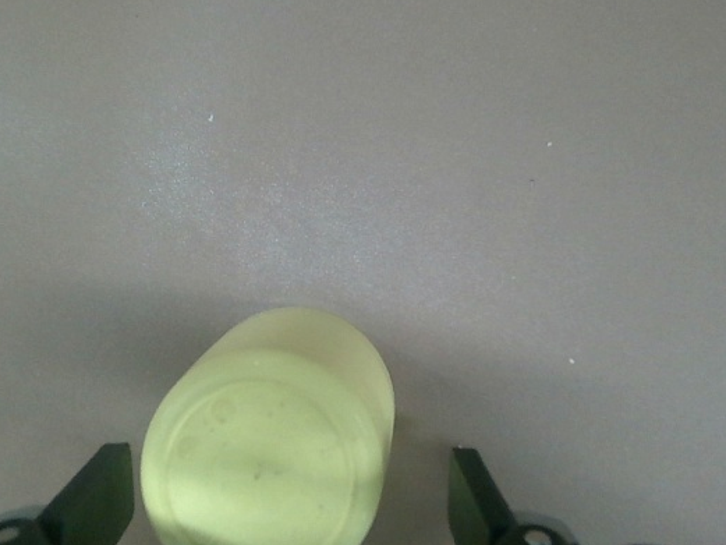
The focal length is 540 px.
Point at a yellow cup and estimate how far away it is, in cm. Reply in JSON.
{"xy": [266, 448], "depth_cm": 11.7}
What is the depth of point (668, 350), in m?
0.199
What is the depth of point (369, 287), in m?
0.203
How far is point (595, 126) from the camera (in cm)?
20.5
